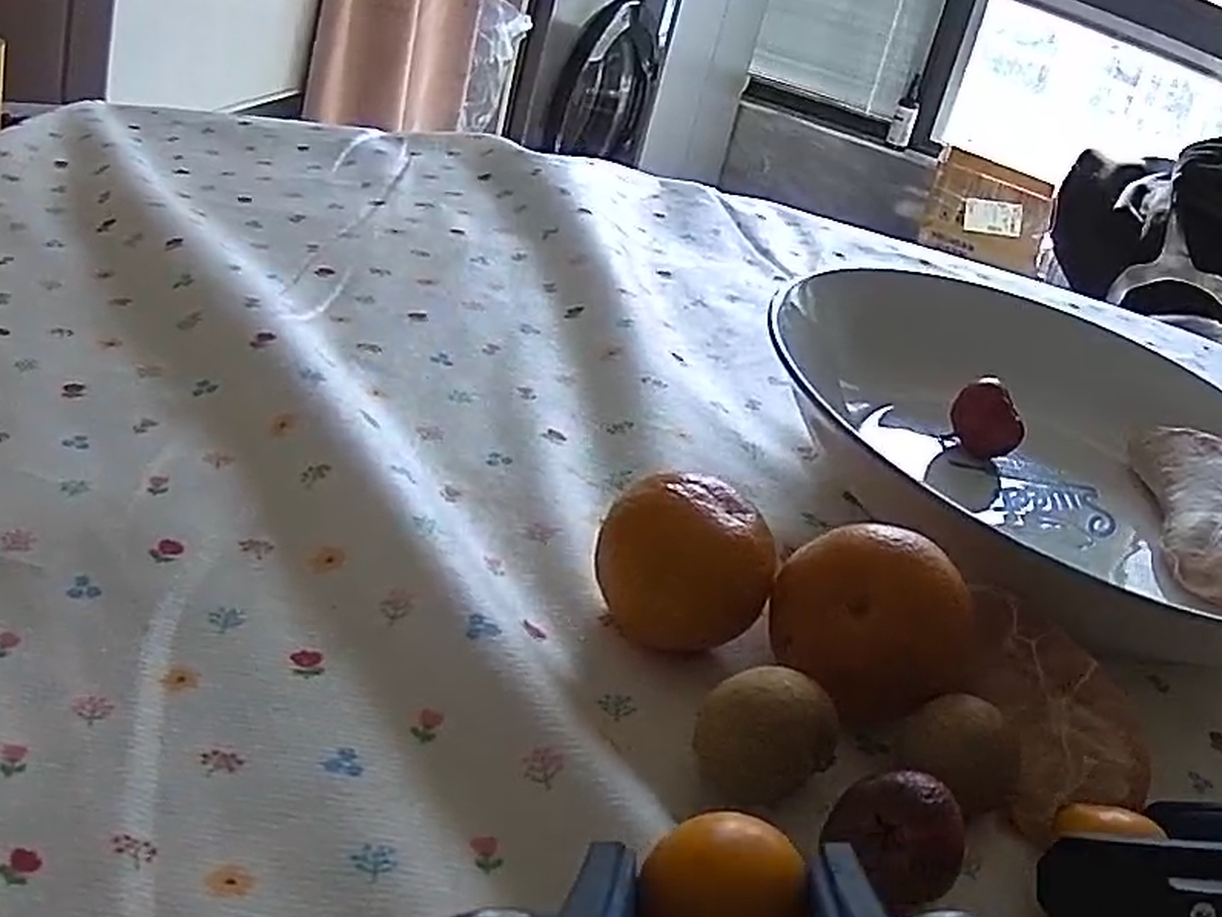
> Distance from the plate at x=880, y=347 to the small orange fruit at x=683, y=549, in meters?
Around 0.173 meters, point to point.
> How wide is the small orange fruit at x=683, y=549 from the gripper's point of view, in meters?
I'd estimate 0.038 meters.
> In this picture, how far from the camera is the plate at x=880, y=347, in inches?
The camera is 15.0 inches from the plate at x=880, y=347.
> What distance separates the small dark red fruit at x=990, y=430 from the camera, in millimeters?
Somewhere near 358 millimeters.
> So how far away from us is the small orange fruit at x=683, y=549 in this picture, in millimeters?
237 millimeters, roughly.
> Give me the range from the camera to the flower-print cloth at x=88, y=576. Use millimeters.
Approximately 216 millimeters.
